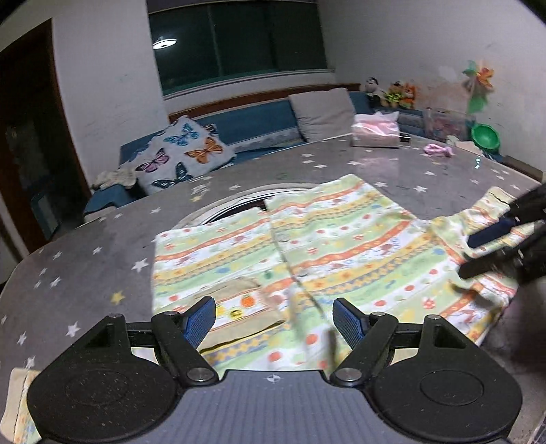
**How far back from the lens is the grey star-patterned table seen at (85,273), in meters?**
The camera is separated from the grey star-patterned table seen at (85,273) by 0.314 meters.

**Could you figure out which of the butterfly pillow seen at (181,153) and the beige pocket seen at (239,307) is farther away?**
Of the butterfly pillow seen at (181,153) and the beige pocket seen at (239,307), the one with the larger depth is the butterfly pillow.

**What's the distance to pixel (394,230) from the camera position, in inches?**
Relative to the camera, pixel (394,230) sits at a depth of 11.0 inches.

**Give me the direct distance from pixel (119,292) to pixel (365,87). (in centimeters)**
A string stretched from pixel (119,292) to pixel (365,87) would measure 291.5 centimeters.

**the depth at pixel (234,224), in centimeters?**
The distance from the camera to pixel (234,224) is 35.8 centimeters.

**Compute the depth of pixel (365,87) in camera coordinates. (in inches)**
The z-distance from the camera to pixel (365,87) is 90.5 inches.

